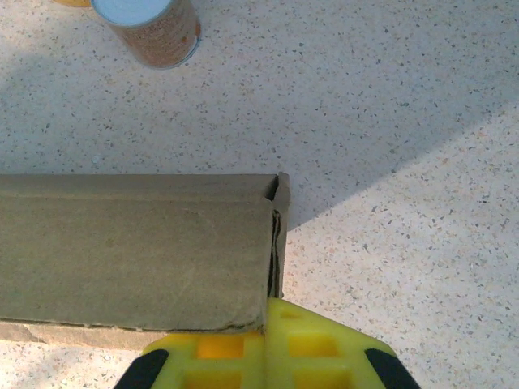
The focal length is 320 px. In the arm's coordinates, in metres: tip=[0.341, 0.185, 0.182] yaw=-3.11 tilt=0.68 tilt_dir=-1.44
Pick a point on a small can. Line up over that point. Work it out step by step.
Small can: pixel (159, 30)
Going straight down, the gripper lands at: (282, 285)
Offset right in the image ≈ -0.094 m
Offset up in the image ≈ 0.204 m
Image right, in the arm's axes = (cos(yaw), sin(yaw)) = (cos(-3.11), sin(-3.11)) = (-1.000, -0.032)
Image up, in the arm's axes = (-sin(yaw), cos(yaw)) = (0.032, -1.000)
Move = offset right × image right + offset up × image up = -0.094 × (-1.000, -0.032) + 0.204 × (0.032, -1.000) = (0.101, -0.201) m
Goal = tip + move = (0.341, 0.185) + (0.101, -0.201) = (0.442, -0.016) m
Length of the move = √(0.101² + (-0.201)²) = 0.225 m
Lined up before moving (within 0.02 m)? 0.225 ≥ 0.02, so no
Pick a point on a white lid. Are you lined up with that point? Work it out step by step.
White lid: pixel (139, 14)
Going straight down, the gripper lands at: (282, 285)
Offset right in the image ≈ -0.104 m
Offset up in the image ≈ 0.208 m
Image right, in the arm's axes = (cos(yaw), sin(yaw)) = (cos(-3.11), sin(-3.11)) = (-1.000, -0.032)
Image up, in the arm's axes = (-sin(yaw), cos(yaw)) = (0.032, -1.000)
Move = offset right × image right + offset up × image up = -0.104 × (-1.000, -0.032) + 0.208 × (0.032, -1.000) = (0.111, -0.205) m
Goal = tip + move = (0.341, 0.185) + (0.111, -0.205) = (0.452, -0.020) m
Length of the move = √(0.111² + (-0.205)²) = 0.233 m
Lined up (within 0.02 m)? 0.233 ≥ 0.02, so no
